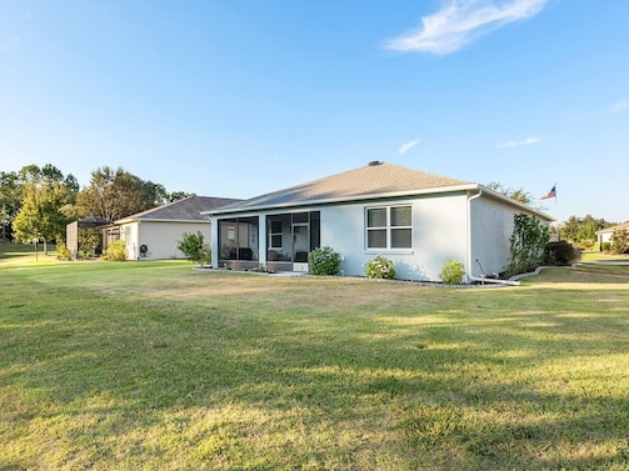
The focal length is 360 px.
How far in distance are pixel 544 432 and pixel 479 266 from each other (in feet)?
29.6

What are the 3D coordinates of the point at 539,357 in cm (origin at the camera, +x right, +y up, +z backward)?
(229, -125, -371)

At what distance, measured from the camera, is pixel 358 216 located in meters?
11.9

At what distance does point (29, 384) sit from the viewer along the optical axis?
3.24 metres

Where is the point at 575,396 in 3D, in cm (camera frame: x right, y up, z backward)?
(202, -125, -281)

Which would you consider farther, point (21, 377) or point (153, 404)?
point (21, 377)

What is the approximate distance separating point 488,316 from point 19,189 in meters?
55.9

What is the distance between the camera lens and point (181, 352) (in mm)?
4009

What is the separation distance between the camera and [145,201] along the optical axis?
4242 cm

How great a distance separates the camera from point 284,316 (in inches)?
227

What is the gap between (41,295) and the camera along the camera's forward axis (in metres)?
8.24

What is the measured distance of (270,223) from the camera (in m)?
16.0

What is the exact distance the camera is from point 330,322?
5322 millimetres

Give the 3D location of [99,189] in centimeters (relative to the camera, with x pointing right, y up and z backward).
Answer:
(-2375, 507, -4006)

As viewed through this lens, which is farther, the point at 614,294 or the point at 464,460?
the point at 614,294

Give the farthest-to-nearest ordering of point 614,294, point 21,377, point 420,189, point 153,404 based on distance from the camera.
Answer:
point 420,189
point 614,294
point 21,377
point 153,404

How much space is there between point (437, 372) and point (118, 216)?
43472 millimetres

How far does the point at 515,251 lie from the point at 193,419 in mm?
13217

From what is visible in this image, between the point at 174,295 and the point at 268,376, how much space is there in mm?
5563

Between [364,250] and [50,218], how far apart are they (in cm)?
2489

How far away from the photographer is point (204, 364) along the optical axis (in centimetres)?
364

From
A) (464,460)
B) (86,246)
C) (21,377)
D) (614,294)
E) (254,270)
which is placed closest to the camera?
(464,460)

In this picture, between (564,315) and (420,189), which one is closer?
(564,315)
